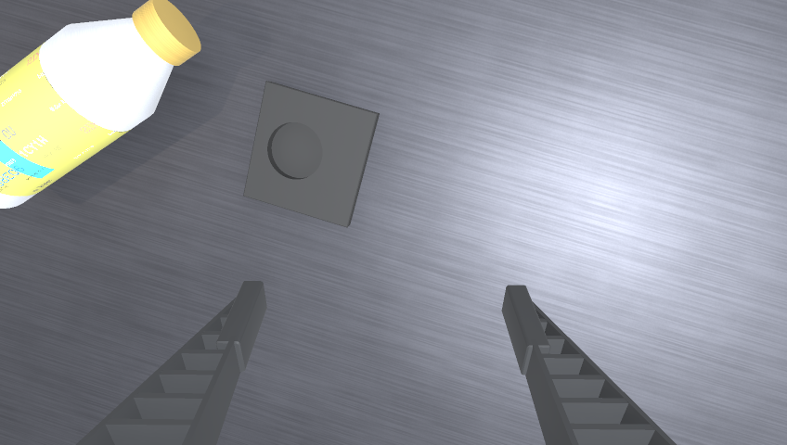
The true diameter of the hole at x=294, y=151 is 0.032 m.
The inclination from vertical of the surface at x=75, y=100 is 65°.
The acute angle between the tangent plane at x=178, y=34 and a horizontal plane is 89°.
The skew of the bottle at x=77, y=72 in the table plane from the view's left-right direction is 30°.
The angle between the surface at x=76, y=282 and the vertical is 90°.
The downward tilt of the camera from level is 75°.
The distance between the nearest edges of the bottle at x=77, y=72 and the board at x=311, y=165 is 0.035 m.
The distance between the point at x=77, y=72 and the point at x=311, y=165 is 0.117 m.
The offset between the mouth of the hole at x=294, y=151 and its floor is 0.006 m.
